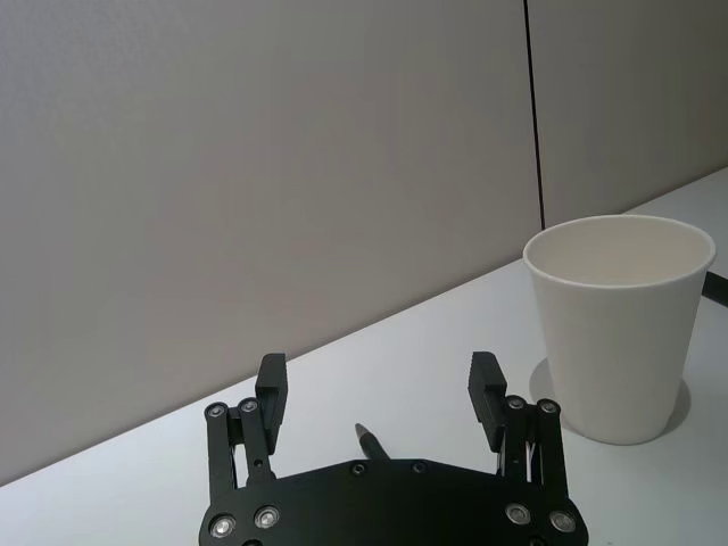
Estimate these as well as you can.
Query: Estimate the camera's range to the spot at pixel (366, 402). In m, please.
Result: approx. 0.347 m
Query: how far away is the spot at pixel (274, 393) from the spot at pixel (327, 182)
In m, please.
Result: approx. 0.261 m
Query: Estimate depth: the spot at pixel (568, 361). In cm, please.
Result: approx. 23.7 cm
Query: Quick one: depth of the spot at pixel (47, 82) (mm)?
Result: approx. 288 mm
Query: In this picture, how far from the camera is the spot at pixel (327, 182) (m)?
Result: approx. 0.385 m
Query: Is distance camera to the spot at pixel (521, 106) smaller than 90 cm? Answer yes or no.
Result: yes
